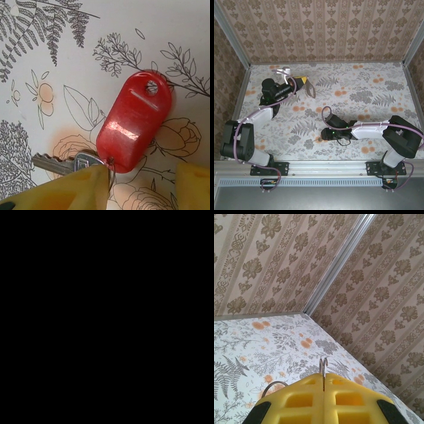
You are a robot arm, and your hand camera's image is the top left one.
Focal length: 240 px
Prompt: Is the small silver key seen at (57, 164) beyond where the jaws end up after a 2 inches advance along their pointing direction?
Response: No

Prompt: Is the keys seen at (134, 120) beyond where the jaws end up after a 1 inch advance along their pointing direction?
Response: No

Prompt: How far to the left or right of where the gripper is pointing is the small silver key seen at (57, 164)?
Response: For the small silver key seen at (57, 164): 4.5 centimeters left.

